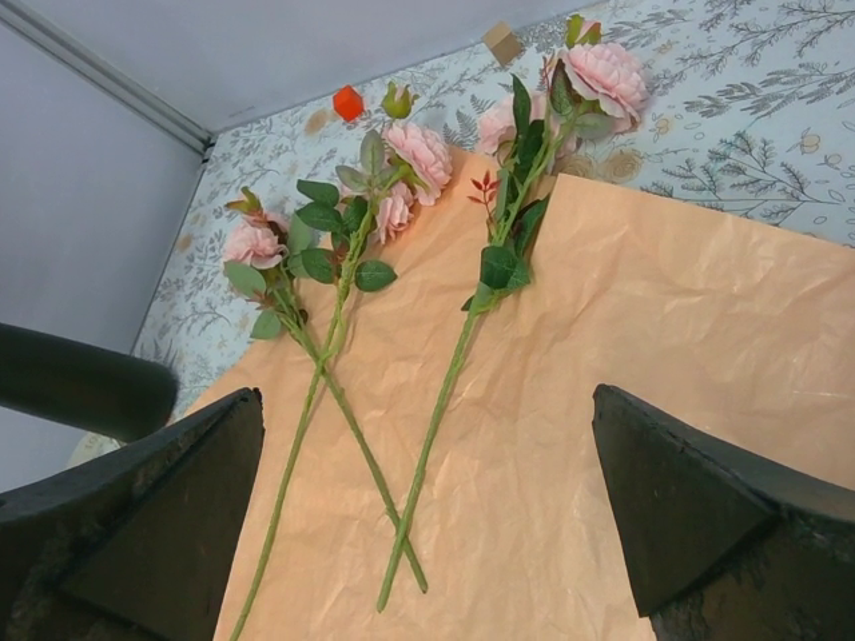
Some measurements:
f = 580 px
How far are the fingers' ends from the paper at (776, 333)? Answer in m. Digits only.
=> 0.235
